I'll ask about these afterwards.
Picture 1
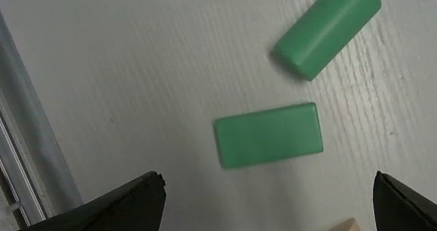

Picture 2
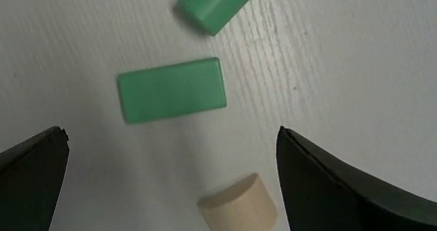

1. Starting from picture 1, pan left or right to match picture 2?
right
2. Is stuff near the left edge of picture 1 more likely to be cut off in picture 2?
yes
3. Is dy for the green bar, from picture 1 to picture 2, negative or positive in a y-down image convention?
negative
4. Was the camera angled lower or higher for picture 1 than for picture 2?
higher
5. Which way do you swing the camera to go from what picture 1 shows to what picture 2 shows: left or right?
right
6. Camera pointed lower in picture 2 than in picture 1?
yes
